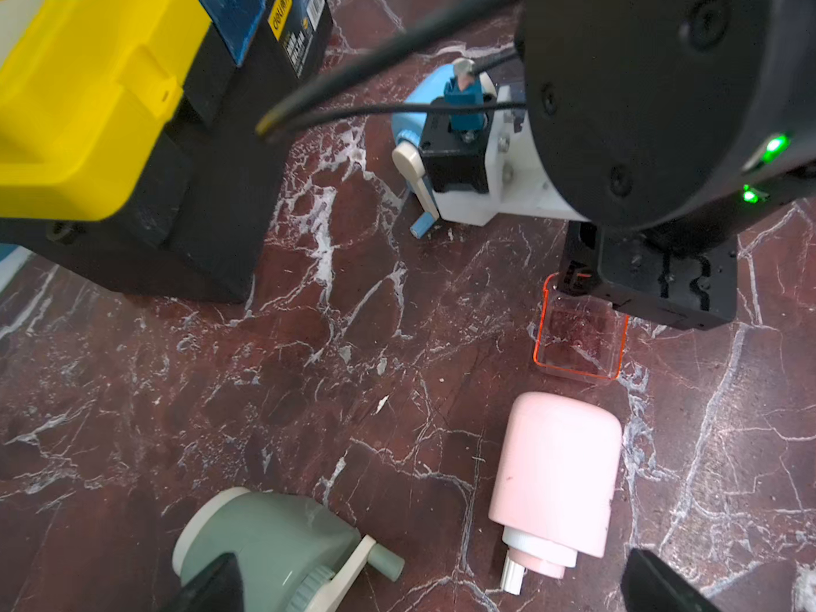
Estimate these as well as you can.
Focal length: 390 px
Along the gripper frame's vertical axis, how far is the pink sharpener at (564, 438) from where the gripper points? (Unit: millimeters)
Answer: 34 millimeters down.
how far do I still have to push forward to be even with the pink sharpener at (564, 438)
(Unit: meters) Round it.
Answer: 0.09 meters.
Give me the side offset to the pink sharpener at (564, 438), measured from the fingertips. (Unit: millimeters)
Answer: 62 millimeters right.
